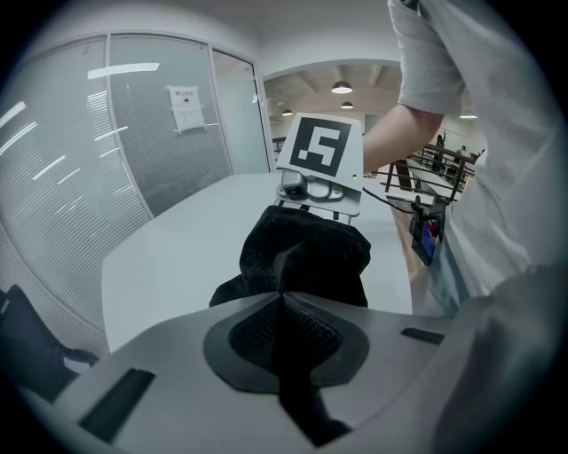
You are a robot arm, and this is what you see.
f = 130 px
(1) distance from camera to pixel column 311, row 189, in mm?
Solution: 153 mm
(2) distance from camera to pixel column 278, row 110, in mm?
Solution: 3284 mm
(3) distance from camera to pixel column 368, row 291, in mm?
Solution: 192 mm
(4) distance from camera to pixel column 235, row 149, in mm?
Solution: 1567 mm
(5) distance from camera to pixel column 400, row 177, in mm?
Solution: 2188 mm
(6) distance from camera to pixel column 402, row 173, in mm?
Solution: 2142 mm
